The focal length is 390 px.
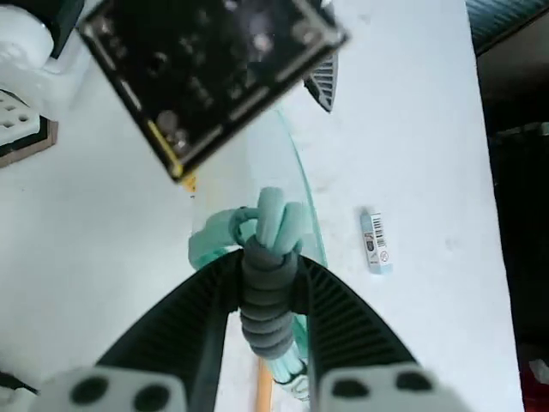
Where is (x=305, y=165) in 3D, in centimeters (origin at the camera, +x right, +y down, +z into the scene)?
(2.0, -3.8, 35.5)

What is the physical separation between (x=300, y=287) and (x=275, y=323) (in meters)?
0.015

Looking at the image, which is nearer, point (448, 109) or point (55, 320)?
point (55, 320)

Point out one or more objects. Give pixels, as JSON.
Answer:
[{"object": "teal cord", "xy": [272, 220]}]

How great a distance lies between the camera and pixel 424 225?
420 millimetres

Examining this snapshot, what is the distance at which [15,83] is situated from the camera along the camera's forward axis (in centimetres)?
22.7

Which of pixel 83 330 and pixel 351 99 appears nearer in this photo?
pixel 83 330

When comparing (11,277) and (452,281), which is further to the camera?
(452,281)

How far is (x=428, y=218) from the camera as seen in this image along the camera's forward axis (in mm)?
424

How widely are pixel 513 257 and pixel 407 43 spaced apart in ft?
1.506

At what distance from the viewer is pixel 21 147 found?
0.799ft

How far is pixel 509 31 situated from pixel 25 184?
106.6cm

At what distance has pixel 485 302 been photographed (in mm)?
449

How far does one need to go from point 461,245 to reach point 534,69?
86.4 cm

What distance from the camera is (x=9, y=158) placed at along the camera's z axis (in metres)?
0.240

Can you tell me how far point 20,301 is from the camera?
235mm

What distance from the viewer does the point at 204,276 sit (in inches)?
4.69

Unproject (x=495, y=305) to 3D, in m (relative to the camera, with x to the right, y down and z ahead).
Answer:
(0.249, 0.116, 0.457)
